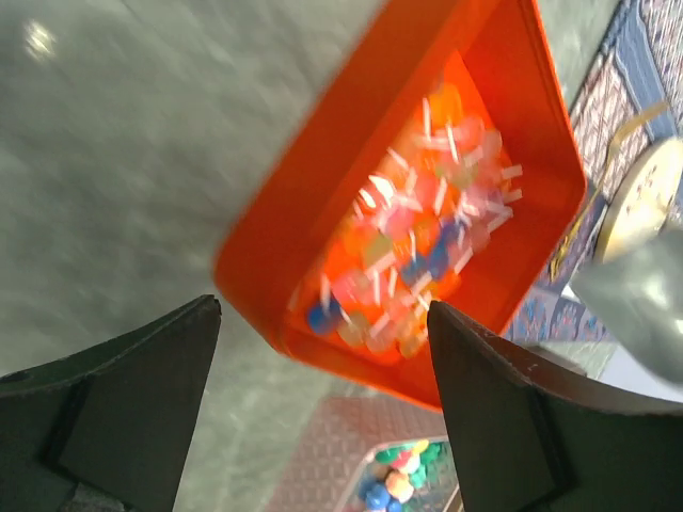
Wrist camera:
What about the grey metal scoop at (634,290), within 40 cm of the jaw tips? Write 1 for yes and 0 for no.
1

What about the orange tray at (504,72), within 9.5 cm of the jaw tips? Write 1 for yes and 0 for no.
0

